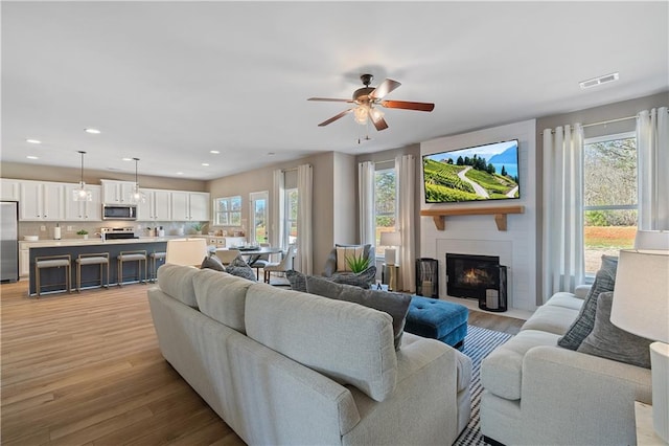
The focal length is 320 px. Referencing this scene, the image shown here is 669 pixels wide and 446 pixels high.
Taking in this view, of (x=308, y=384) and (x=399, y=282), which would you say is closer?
(x=308, y=384)

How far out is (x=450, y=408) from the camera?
179cm

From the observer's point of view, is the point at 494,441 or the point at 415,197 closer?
the point at 494,441

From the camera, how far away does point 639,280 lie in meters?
1.07

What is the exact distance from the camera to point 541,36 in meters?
2.40

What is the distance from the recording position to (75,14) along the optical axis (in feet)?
7.00

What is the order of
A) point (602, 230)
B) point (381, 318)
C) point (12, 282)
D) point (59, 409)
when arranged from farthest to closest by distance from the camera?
point (12, 282), point (602, 230), point (59, 409), point (381, 318)

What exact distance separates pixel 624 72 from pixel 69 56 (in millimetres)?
4947

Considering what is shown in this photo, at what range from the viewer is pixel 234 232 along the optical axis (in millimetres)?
9016

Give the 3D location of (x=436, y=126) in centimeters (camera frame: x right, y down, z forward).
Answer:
(149, -141, 467)

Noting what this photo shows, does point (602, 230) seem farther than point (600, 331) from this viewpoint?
Yes

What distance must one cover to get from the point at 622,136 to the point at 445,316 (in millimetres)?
3190

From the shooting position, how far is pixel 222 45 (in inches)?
99.2

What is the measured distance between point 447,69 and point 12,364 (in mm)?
4840

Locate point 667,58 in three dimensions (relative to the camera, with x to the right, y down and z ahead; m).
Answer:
(2.87, -1.42, 2.76)

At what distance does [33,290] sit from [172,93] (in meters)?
4.93

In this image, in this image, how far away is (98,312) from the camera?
4.62 metres

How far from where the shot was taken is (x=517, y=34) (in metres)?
2.37

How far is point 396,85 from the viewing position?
2.53 metres

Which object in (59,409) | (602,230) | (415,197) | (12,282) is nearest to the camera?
(59,409)

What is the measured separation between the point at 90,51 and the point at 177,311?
2.20 m

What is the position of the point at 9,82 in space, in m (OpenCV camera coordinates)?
(-3.15, -1.36, 3.10)

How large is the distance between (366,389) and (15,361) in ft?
11.9
